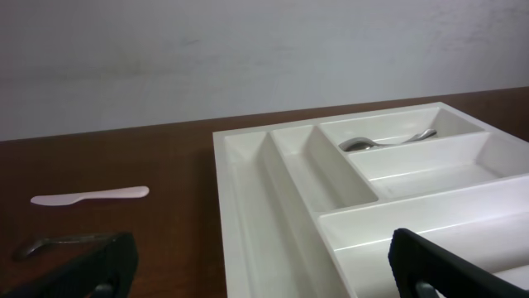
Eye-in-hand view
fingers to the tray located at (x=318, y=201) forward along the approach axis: 8.8 inches.
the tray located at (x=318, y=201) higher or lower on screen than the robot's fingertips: Higher.
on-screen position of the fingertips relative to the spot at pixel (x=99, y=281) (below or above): Above.
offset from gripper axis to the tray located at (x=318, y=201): 2.8 inches right and 5.9 inches down.
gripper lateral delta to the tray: 2.8 inches right.
